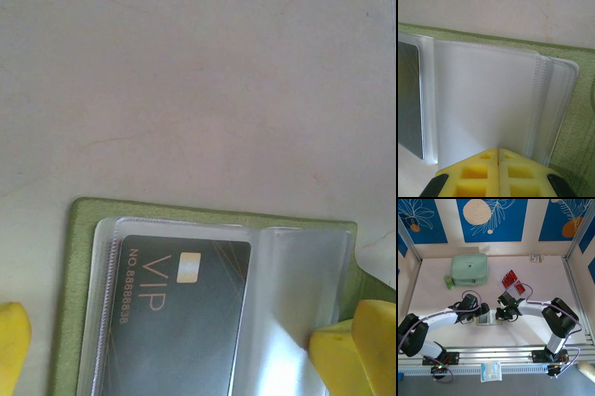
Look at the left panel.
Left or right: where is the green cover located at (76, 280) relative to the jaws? left
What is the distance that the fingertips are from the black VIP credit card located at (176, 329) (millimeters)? 33 millimetres
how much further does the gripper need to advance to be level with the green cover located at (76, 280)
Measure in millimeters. 18 millimetres
